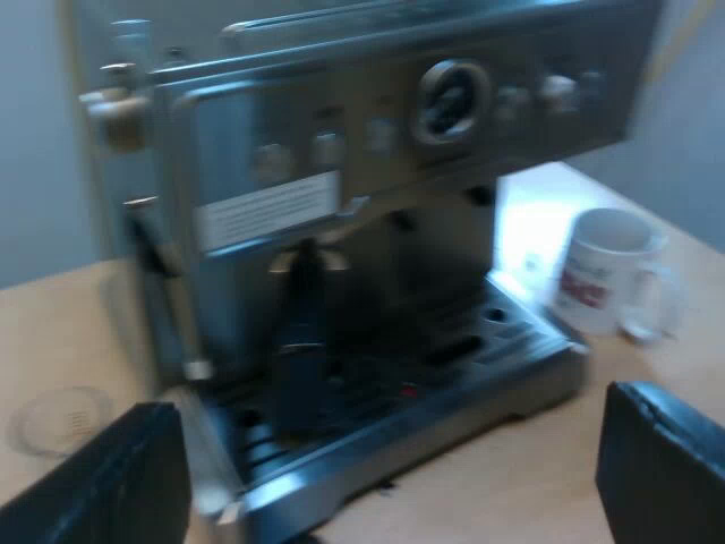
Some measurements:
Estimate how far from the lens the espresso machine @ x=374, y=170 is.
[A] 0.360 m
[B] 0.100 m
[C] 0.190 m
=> [A] 0.360 m
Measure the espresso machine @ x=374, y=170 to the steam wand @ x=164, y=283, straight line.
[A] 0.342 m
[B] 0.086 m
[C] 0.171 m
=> [C] 0.171 m
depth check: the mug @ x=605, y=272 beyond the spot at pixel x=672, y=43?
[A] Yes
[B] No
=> [B] No
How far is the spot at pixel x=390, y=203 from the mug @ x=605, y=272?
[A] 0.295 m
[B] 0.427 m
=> [A] 0.295 m
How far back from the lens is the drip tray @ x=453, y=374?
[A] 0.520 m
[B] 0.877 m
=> [A] 0.520 m
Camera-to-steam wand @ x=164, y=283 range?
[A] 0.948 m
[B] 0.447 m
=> [B] 0.447 m
